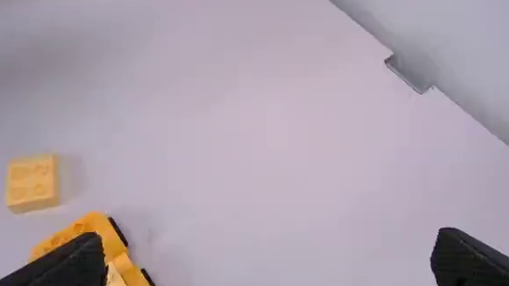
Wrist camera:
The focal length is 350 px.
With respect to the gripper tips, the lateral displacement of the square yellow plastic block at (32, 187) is 185 millimetres left.
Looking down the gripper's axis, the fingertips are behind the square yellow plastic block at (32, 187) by 147 millimetres.
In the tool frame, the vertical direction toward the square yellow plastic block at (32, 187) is down.
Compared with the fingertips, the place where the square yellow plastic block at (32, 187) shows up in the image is higher.
